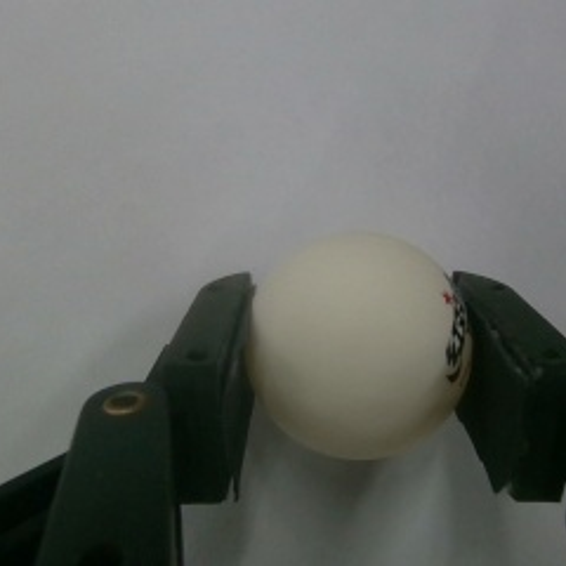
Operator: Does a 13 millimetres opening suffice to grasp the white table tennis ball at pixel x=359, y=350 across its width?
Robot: No.
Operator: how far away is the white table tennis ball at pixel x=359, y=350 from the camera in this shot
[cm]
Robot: The camera is 6.4 centimetres from the white table tennis ball at pixel x=359, y=350.
